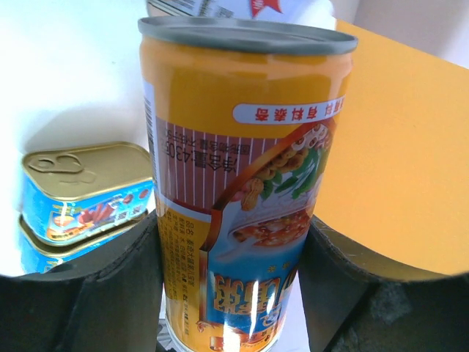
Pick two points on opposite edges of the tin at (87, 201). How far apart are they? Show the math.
Real size ≈ 7.2 cm
Opposite edges: (81, 147), (92, 236)
Apparent size = √((92 − 81)² + (236 − 147)²) = 90 px
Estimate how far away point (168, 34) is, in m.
0.07
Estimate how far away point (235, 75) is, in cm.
6.6
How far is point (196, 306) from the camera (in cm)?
11.2
